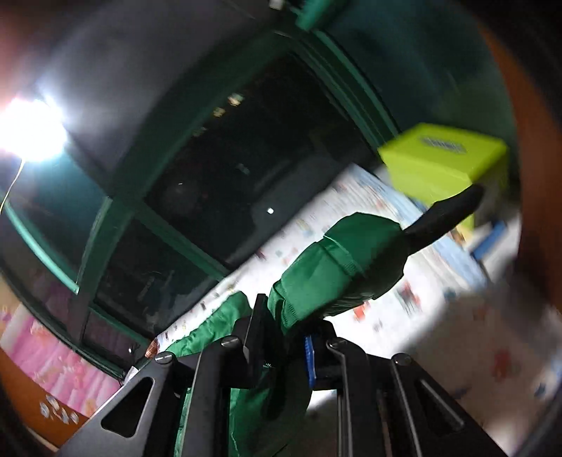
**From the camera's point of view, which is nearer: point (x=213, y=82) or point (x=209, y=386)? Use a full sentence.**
Of the two, point (x=213, y=82) and point (x=209, y=386), the one nearest the camera is point (x=209, y=386).

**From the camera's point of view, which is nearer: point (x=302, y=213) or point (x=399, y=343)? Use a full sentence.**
Of the two, point (x=302, y=213) and point (x=399, y=343), the one nearest the camera is point (x=399, y=343).

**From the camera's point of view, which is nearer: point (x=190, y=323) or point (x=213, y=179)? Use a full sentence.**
Of the two, point (x=190, y=323) and point (x=213, y=179), the one nearest the camera is point (x=213, y=179).

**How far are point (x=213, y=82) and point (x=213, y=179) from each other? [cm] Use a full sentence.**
From point (x=213, y=82) to point (x=213, y=179) it is 26.0 cm.

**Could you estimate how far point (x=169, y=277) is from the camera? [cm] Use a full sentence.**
The estimated depth of point (x=169, y=277) from the camera is 66.9 cm.

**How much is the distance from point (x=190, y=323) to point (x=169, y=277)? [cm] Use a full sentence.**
The straight-line distance between point (x=190, y=323) and point (x=169, y=277) is 17.8 cm.

